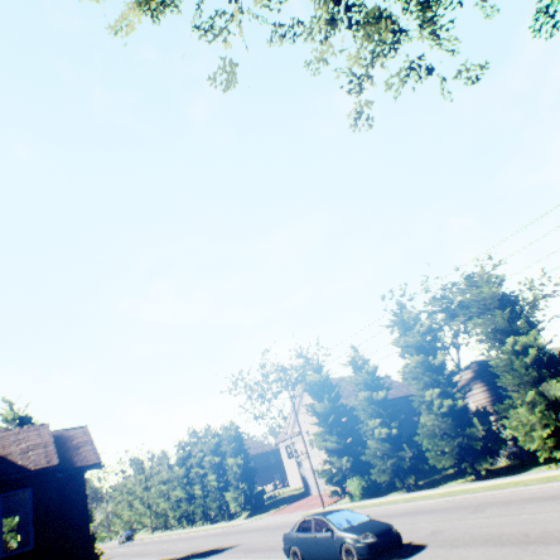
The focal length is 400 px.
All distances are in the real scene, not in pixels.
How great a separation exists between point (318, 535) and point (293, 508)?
2761 cm

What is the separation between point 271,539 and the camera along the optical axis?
24154 millimetres

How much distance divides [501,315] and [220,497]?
41.8 meters

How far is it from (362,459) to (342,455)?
1734 mm

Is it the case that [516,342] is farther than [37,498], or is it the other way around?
[516,342]

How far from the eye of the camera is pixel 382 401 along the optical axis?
30.0m

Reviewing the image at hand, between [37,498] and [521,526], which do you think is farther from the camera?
[37,498]

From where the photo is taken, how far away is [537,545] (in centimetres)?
1047

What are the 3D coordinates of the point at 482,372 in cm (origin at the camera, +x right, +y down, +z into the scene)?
(1359, 637, 2805)

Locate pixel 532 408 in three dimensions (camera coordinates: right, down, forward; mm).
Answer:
(13057, 6733, 21635)

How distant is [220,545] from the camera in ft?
92.1

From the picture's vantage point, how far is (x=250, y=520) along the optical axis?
3971 centimetres

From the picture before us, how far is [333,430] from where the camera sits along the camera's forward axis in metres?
32.9

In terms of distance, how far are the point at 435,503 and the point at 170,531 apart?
5350 centimetres

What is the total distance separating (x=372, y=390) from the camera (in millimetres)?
30829

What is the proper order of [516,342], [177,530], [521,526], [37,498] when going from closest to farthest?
[521,526] → [37,498] → [516,342] → [177,530]

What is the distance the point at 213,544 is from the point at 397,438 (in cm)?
1615

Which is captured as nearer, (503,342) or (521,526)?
(521,526)

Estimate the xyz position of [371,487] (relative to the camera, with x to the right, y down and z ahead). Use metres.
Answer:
(6.73, 15.58, 30.04)

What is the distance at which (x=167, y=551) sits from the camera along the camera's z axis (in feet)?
111

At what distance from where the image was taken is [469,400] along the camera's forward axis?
2867 centimetres

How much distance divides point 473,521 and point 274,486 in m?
61.6

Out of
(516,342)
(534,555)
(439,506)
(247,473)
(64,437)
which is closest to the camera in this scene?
(534,555)
